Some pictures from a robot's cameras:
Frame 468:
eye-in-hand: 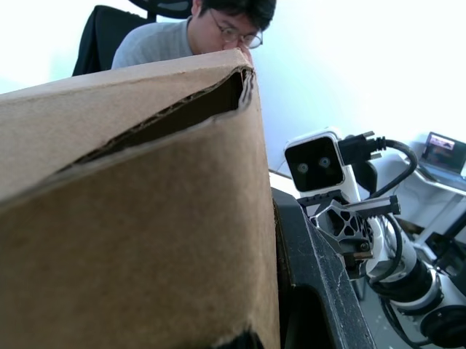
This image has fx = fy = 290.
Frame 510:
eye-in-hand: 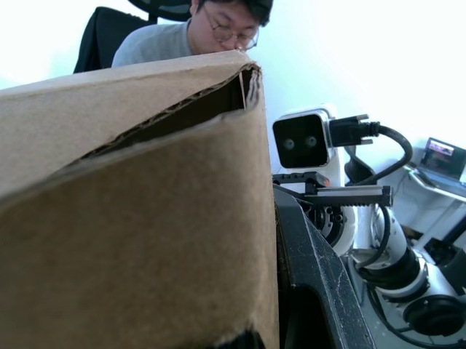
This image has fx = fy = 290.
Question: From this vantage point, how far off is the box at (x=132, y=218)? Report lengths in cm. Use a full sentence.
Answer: Measured from the camera, the box at (x=132, y=218) is 5.2 centimetres away.

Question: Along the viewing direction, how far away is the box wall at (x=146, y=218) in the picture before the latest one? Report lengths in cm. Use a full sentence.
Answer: The box wall at (x=146, y=218) in the picture before the latest one appears at a camera distance of 5.3 centimetres.

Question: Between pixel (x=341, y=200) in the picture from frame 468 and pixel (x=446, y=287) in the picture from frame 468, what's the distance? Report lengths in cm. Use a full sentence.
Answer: A string stretched from pixel (x=341, y=200) in the picture from frame 468 to pixel (x=446, y=287) in the picture from frame 468 would measure 23.0 centimetres.

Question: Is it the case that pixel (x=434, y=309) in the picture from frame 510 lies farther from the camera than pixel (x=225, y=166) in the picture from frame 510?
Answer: yes

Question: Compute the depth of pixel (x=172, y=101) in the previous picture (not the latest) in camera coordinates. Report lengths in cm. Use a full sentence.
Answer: Pixel (x=172, y=101) in the previous picture (not the latest) appears at a camera distance of 6.4 centimetres.

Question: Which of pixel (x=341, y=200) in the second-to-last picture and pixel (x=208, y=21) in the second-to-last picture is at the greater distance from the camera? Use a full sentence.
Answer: Comparing pixel (x=208, y=21) in the second-to-last picture and pixel (x=341, y=200) in the second-to-last picture, the more distant object is pixel (x=208, y=21) in the second-to-last picture.

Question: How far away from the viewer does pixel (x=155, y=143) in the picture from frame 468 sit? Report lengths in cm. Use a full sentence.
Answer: The z-distance from the camera to pixel (x=155, y=143) in the picture from frame 468 is 5.3 centimetres.

